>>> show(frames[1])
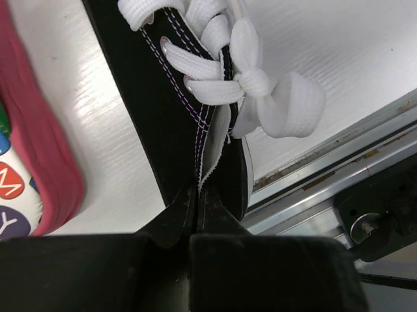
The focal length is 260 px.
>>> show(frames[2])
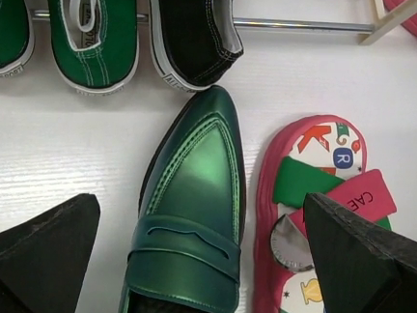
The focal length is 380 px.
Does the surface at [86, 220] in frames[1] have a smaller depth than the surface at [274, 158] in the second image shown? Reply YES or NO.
YES
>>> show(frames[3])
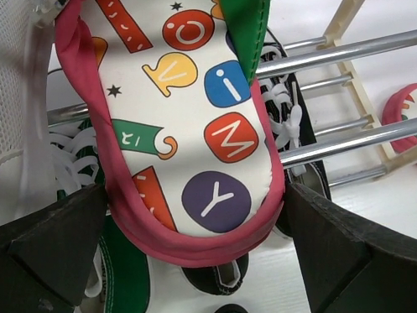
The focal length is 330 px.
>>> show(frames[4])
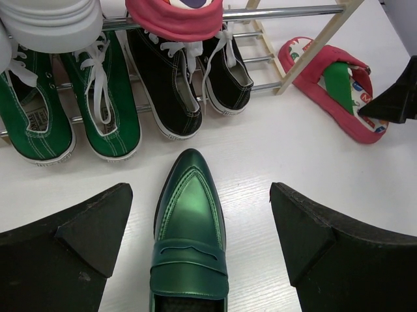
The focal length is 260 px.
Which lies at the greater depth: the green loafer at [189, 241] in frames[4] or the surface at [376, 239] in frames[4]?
the green loafer at [189, 241] in frames[4]
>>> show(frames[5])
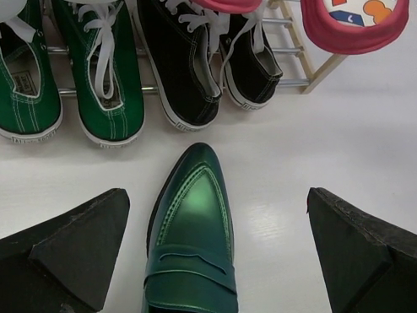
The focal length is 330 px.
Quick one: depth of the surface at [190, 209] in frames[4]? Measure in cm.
31.9 centimeters
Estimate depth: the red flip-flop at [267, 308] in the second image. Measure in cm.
33.6 centimeters
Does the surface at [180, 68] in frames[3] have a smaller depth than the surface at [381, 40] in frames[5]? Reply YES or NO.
YES
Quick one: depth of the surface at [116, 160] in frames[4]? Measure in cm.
32.6 centimeters
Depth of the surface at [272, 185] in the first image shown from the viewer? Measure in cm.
19.9 centimeters
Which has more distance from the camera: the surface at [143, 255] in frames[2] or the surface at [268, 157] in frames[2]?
the surface at [268, 157] in frames[2]
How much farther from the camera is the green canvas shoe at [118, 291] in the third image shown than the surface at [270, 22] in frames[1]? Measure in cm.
9.4 centimeters
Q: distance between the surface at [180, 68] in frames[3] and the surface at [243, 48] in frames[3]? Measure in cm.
2.9 centimeters
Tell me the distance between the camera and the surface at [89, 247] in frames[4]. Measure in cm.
9.9 centimeters
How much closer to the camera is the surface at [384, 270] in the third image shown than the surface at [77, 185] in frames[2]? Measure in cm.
27.2 centimeters
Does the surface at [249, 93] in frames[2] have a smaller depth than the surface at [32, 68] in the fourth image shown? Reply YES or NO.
NO
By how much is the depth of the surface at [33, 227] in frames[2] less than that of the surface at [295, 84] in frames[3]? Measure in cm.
21.6 centimeters
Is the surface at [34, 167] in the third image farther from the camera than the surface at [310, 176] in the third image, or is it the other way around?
the surface at [310, 176] in the third image
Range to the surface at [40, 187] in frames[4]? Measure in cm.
33.9 centimeters
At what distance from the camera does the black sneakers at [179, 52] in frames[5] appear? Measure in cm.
37.7 centimeters
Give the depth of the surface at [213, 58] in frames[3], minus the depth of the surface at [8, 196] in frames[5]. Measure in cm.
-20.5 centimeters
